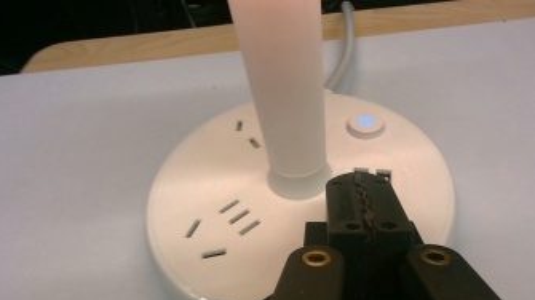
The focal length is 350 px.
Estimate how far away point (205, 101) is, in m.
0.214
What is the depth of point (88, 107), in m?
0.215
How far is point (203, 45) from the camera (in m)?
0.301
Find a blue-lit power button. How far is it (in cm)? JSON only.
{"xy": [366, 126], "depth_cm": 14.3}
